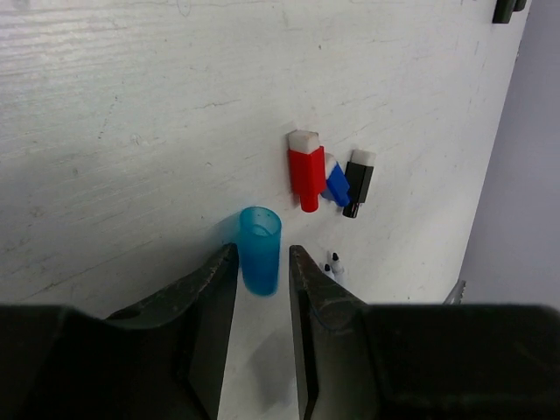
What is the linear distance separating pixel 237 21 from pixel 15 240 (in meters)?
0.10

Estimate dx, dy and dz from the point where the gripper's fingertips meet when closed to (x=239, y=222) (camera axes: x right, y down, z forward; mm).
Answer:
(-9, -13, 0)

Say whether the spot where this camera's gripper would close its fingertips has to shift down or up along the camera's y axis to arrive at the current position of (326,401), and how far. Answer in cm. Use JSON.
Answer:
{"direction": "down", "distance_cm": 1.7}

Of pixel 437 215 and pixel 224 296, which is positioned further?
pixel 437 215

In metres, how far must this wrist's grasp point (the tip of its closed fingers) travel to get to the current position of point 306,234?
0.05

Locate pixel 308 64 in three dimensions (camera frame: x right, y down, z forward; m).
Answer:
(0.016, -0.067, 0.154)

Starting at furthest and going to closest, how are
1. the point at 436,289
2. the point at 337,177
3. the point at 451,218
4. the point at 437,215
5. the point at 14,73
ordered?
the point at 436,289 > the point at 451,218 > the point at 437,215 > the point at 337,177 > the point at 14,73

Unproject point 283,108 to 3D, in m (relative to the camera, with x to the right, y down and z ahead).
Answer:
(0.004, -0.046, 0.150)

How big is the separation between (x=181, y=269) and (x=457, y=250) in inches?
21.91

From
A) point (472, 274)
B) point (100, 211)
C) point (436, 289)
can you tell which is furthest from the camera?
point (472, 274)

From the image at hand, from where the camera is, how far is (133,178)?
0.354 feet

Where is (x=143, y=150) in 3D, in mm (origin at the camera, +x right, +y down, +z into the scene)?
(-41, -20, 108)

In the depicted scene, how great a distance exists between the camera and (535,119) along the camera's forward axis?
513 millimetres

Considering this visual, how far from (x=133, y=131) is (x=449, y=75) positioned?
289mm

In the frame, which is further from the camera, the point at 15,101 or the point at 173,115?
the point at 173,115

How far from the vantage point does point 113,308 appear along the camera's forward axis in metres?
0.12

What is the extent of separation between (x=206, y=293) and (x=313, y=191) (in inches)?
3.47

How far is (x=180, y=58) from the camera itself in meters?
0.11

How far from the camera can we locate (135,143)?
0.10 meters

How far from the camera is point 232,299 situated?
14.3cm

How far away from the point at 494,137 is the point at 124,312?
23.90 inches

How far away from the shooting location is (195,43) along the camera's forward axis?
110 mm

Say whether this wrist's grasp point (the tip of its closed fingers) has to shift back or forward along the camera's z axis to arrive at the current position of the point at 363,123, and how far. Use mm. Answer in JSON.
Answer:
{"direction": "forward", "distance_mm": 58}

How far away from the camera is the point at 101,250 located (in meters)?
0.11

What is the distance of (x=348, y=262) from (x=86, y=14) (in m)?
0.21

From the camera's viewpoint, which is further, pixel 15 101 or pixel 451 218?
pixel 451 218

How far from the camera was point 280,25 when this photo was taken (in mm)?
134
